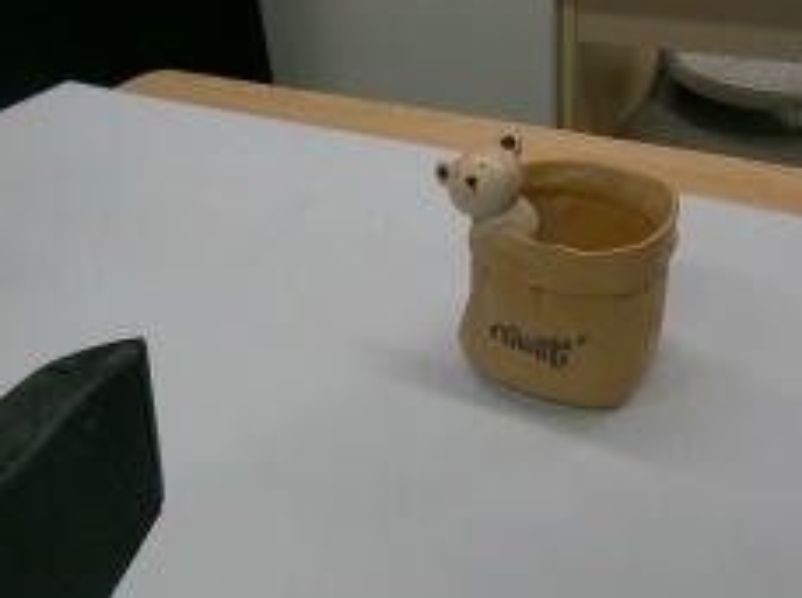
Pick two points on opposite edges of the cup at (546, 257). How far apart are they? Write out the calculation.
True size: about 9.6 cm
Edge pixels: (522, 393), (564, 162)
Size in pixels = sqrt((564 - 522)^2 + (393 - 162)^2) = 235 px
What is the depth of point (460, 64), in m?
1.652
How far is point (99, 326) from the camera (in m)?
0.382
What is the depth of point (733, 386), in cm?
30.8
